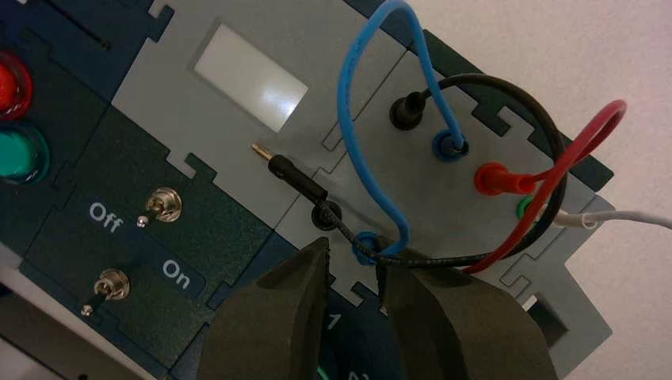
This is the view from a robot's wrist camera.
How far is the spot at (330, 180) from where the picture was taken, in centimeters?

15.7 centimeters

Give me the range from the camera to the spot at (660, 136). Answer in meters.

0.207 meters

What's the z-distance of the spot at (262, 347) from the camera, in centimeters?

6.9 centimeters

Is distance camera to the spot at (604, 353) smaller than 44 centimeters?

yep

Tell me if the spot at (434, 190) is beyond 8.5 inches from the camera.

nope

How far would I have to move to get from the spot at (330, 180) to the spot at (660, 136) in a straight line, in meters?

0.212 meters

